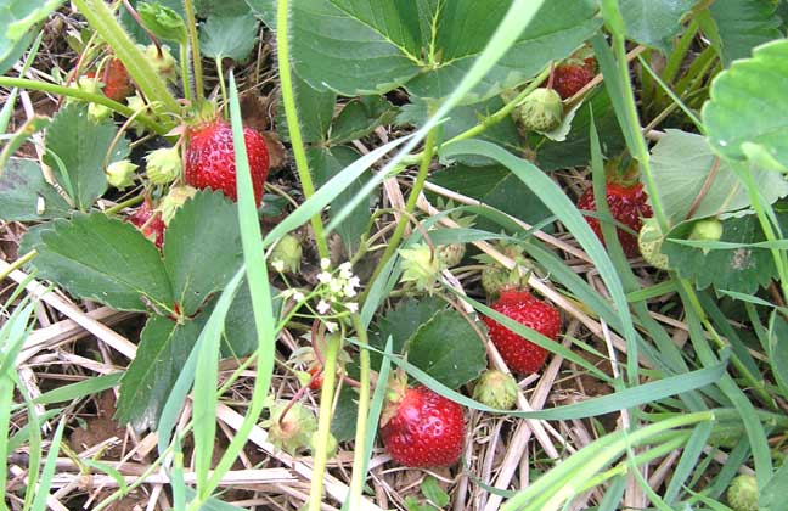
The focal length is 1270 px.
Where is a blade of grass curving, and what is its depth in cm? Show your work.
Position in the image: (257, 292)
Endpoints: (217, 486), (231, 73)
Span in pixels = √((231 - 217)² + (486 - 73)²) = 413 px
Actual span ≈ 12.3 cm
Depth = focal length · actual span / span in pixels = 1270 · 12.3 / 413 = 37.8 cm
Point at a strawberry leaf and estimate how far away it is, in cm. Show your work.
Position in the image: (103, 262)
Endpoints: (37, 234), (172, 292)
Span in pixels = √((172 - 37)² + (292 - 234)²) = 147 px
Actual span ≈ 5.4 cm
Depth = focal length · actual span / span in pixels = 1270 · 5.4 / 147 = 46.7 cm
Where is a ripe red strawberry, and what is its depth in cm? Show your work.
Position in the image: (223, 158)
Endpoints: (186, 150), (268, 170)
Span in pixels = √((268 - 186)² + (170 - 150)²) = 84 px
Actual span ≈ 3.2 cm
Depth = focal length · actual span / span in pixels = 1270 · 3.2 / 84 = 48.4 cm
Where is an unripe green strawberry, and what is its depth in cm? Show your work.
Position in the image: (291, 426)
Endpoints: (274, 403), (305, 447)
Span in pixels = √((305 - 274)² + (447 - 403)²) = 54 px
Actual span ≈ 1.9 cm
Depth = focal length · actual span / span in pixels = 1270 · 1.9 / 54 = 44.7 cm
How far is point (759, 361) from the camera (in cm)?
49.3
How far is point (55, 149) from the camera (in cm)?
49.0
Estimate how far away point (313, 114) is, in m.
0.506
